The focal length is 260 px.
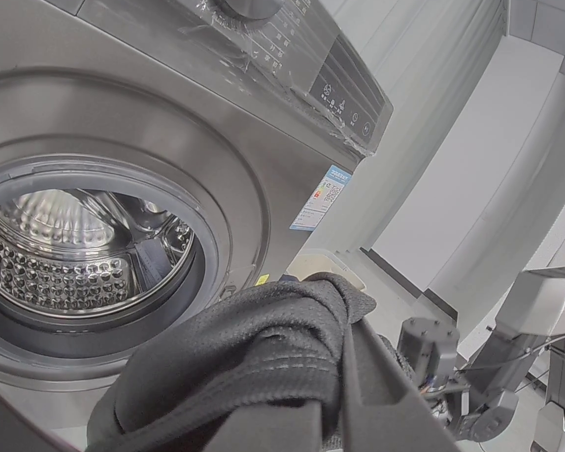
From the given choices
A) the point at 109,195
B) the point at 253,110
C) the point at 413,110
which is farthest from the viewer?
the point at 413,110

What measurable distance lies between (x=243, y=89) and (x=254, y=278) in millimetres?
296

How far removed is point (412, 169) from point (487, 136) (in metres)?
0.90

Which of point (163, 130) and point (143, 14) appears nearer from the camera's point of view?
point (143, 14)

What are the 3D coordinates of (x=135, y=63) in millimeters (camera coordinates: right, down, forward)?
(-104, -102, 140)

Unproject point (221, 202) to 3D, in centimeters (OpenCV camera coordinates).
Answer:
(-6.9, -2.5, 28.9)

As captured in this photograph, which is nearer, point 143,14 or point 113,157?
point 143,14

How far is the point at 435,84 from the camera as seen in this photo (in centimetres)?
134.3

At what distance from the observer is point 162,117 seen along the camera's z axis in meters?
0.19

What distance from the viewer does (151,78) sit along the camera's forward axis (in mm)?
153

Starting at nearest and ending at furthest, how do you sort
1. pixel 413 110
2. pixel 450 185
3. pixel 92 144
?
pixel 92 144 < pixel 413 110 < pixel 450 185

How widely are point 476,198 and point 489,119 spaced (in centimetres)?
79.7

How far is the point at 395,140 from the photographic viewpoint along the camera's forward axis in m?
1.48

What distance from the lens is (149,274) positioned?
532 millimetres

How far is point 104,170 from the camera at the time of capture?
18.5cm

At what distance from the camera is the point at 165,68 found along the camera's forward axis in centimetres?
15.2

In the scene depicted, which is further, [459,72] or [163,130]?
[459,72]

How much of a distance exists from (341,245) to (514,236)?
1.66 metres

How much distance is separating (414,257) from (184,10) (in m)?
2.56

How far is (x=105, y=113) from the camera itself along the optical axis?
0.16m

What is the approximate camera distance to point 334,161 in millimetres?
337

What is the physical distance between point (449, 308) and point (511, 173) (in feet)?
4.79

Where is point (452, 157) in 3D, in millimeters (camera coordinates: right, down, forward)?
(1598, -600, 2007)
